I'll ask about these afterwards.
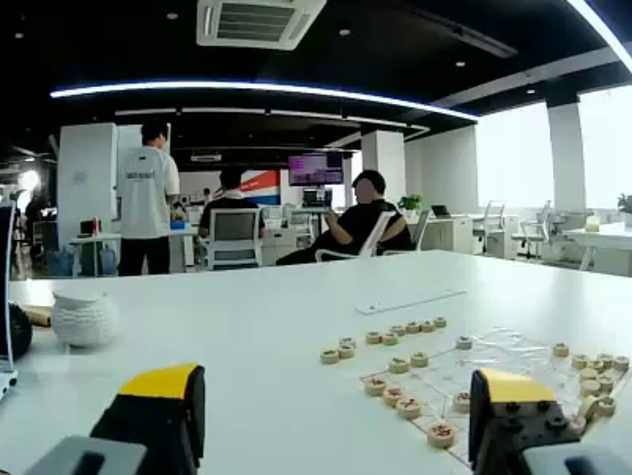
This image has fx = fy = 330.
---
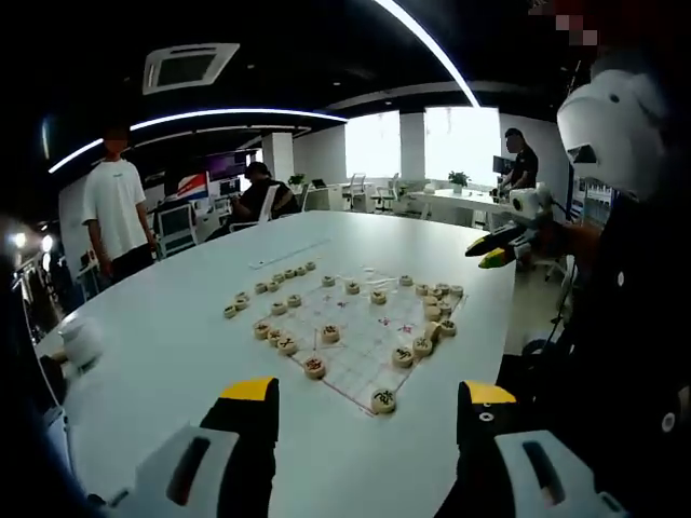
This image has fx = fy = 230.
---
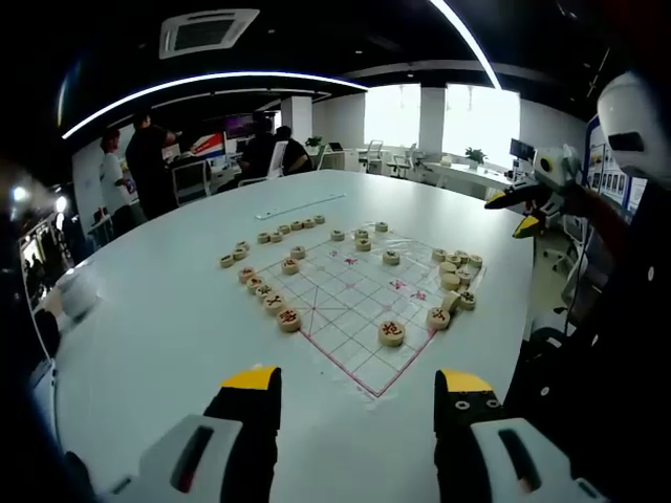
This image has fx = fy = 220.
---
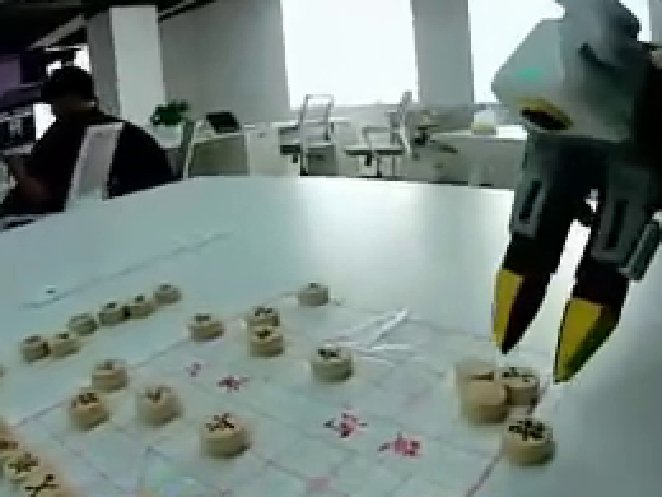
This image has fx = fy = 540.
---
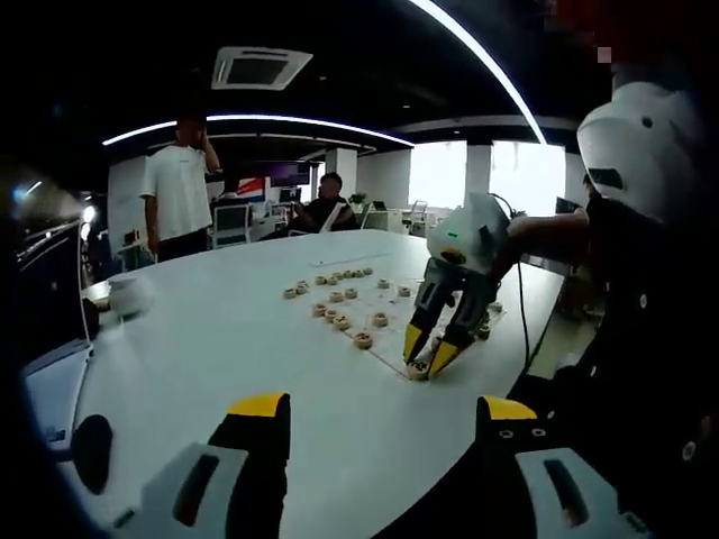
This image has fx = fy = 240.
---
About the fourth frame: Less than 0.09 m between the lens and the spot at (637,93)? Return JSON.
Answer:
{"value": false}
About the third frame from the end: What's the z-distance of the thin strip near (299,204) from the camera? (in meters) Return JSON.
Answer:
{"value_m": 0.60}
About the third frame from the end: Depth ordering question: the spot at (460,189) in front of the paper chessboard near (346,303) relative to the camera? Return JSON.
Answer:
{"value": false}
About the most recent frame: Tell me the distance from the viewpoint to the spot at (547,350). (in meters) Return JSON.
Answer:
{"value_m": 1.52}
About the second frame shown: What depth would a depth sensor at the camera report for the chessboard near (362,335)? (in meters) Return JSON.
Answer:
{"value_m": 0.32}
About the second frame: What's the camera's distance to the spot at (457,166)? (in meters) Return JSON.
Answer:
{"value_m": 3.84}
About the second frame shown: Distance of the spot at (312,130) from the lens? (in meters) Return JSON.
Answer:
{"value_m": 5.09}
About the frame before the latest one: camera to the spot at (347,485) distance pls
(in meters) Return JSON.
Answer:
{"value_m": 0.23}
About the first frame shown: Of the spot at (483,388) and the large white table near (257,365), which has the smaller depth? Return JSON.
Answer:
{"value": "spot at (483,388)"}
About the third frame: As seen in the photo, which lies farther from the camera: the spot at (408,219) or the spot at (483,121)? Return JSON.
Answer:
{"value": "spot at (483,121)"}
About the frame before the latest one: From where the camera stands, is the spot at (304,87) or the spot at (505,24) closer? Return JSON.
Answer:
{"value": "spot at (505,24)"}
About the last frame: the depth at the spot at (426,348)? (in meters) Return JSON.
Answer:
{"value_m": 0.32}
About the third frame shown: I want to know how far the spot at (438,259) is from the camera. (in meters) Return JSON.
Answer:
{"value_m": 0.34}
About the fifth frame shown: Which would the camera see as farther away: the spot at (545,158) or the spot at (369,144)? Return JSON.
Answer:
{"value": "spot at (369,144)"}
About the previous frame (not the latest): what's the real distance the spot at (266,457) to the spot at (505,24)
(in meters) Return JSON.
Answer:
{"value_m": 4.79}
